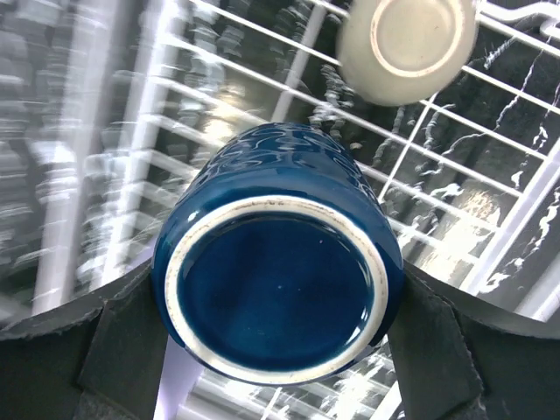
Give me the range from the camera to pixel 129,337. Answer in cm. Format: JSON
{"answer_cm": 9.4}
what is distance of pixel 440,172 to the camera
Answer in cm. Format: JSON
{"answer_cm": 26.4}
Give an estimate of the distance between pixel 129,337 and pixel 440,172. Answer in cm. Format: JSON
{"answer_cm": 24.5}
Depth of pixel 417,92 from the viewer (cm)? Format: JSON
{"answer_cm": 16.2}
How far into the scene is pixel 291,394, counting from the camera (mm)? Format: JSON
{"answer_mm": 354}
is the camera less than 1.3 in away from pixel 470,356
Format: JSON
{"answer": false}
